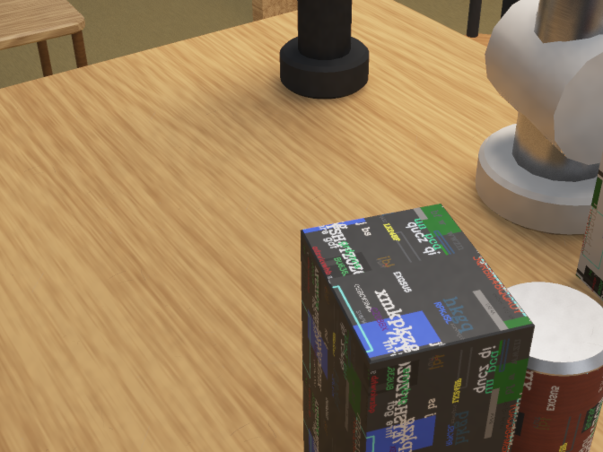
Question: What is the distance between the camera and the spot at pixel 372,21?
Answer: 103.2 cm

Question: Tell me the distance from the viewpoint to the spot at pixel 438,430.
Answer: 37.6 cm

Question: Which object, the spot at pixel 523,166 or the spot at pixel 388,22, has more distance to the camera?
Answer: the spot at pixel 388,22

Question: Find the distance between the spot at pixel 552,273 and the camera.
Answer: 64.9 cm

